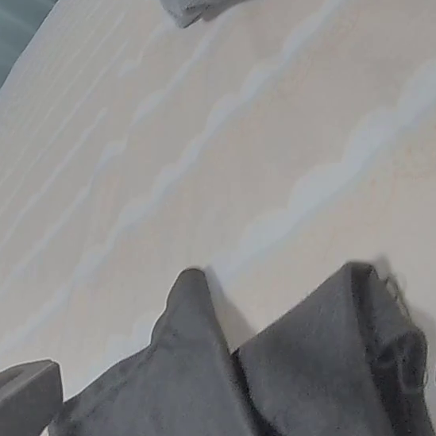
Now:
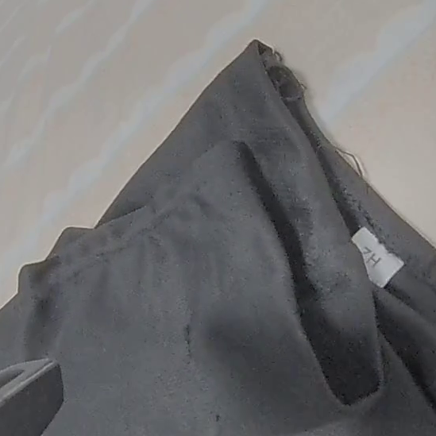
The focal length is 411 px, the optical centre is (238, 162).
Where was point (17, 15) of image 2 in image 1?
[103, 79]
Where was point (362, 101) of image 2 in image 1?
out of view
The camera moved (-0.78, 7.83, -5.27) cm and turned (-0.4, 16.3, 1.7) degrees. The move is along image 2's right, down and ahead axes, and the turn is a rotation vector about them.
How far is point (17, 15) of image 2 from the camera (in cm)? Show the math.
Same point in image 1: (103, 79)
Lens distortion: too large to triangulate
Estimated depth: about 40.5 cm
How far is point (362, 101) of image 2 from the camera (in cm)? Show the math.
Same point in image 1: out of view, so can't triangulate
Estimated depth: about 15.6 cm
